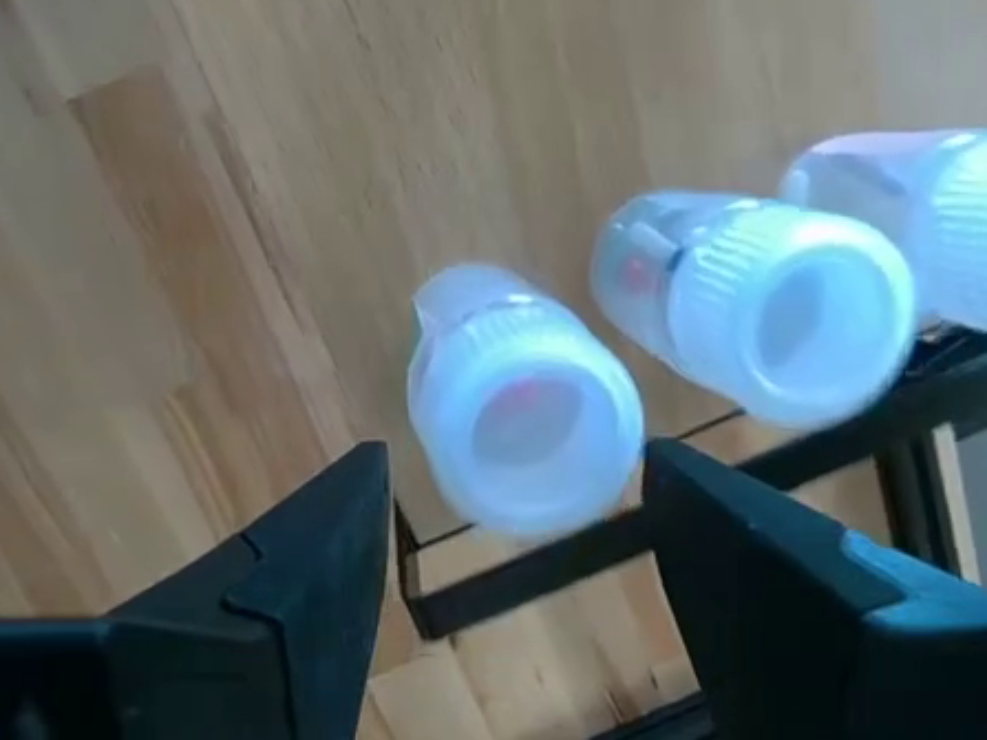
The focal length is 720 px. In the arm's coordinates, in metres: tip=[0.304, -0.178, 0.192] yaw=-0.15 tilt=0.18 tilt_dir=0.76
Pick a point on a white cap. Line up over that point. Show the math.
White cap: at (522, 392)
Going straight down, the gripper lands at: (528, 466)
Gap right in the image: about -0.003 m
Gap up in the image: about 0.013 m
Image right, in the arm's axes = (cos(yaw), sin(yaw)) = (cos(-0.15), sin(-0.15)) = (0.989, -0.149)
Image up, in the arm's axes = (-sin(yaw), cos(yaw)) = (0.149, 0.989)
Move = gap right * image right + gap up * image up = -0.003 * (0.989, -0.149) + 0.013 * (0.149, 0.989) = (-0.001, 0.013) m
Goal = tip + move = (0.304, -0.178) + (-0.001, 0.013) = (0.303, -0.165) m
Distance to move = sqrt((-0.001)^2 + 0.013^2) = 0.013 m
Lined up to begin with (within 0.02 m)? 0.013 < 0.02, so yes
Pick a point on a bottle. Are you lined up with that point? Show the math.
Bottle: at (758, 290)
Going straight down, the gripper lands at: (528, 466)
Gap right in the image: about 0.031 m
Gap up in the image: about 0.027 m
Image right, in the arm's axes = (cos(yaw), sin(yaw)) = (cos(-0.15), sin(-0.15)) = (0.989, -0.149)
Image up, in the arm's axes = (-sin(yaw), cos(yaw)) = (0.149, 0.989)
Move = gap right * image right + gap up * image up = 0.031 * (0.989, -0.149) + 0.027 * (0.149, 0.989) = (0.035, 0.022) m
Goal = tip + move = (0.304, -0.178) + (0.035, 0.022) = (0.339, -0.156) m
Distance to move = sqrt(0.035^2 + 0.022^2) = 0.041 m
Lined up (within 0.02 m)? 0.041 >= 0.02, so no
